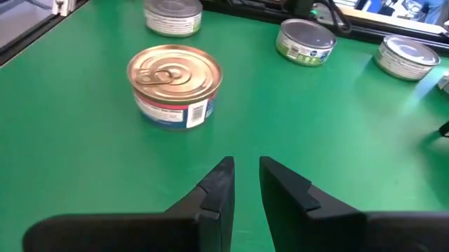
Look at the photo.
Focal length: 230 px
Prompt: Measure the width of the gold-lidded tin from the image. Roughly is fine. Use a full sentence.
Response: For the gold-lidded tin, the width is 7 centimeters.

